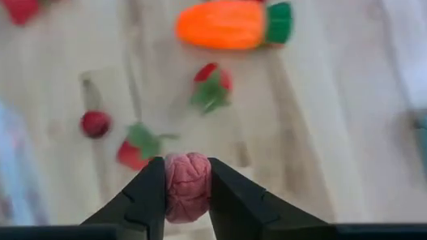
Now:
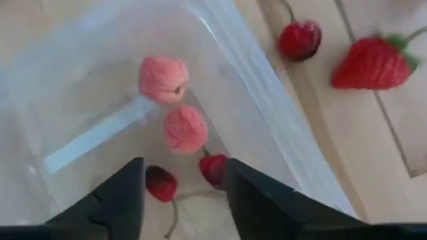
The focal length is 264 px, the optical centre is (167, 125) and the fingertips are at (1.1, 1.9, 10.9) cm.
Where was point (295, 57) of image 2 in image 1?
[91, 135]
